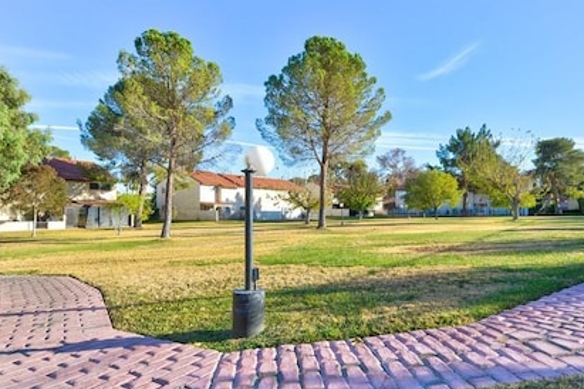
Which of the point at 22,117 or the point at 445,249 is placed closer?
the point at 445,249

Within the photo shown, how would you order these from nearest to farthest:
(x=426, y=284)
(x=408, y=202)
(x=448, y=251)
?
1. (x=426, y=284)
2. (x=448, y=251)
3. (x=408, y=202)

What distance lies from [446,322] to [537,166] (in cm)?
5353

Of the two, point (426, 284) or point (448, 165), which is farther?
point (448, 165)

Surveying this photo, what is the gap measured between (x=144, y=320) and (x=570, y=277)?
6.41 meters

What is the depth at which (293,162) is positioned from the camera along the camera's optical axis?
76.6ft

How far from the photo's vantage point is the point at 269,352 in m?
3.41

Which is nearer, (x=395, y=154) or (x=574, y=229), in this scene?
(x=574, y=229)

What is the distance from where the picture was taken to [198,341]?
12.6 feet

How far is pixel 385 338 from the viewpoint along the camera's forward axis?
11.6ft

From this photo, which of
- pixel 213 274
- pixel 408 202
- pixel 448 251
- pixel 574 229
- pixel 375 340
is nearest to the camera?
pixel 375 340

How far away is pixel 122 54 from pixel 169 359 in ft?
55.1

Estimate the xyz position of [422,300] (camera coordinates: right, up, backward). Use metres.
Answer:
(1.70, -1.37, -4.88)

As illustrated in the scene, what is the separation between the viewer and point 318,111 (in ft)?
70.6

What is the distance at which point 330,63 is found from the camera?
68.6 feet

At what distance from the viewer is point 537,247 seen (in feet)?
33.7

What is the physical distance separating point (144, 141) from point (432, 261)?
14.5 meters

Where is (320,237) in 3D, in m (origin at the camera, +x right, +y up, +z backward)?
(1.30, -1.88, -16.89)

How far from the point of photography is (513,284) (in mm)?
5587

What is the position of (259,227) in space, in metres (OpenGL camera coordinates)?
(-2.22, -2.49, -29.39)

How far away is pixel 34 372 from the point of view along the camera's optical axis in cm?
330

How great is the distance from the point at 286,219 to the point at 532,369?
49335 millimetres

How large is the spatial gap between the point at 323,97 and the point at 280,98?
2.29 metres
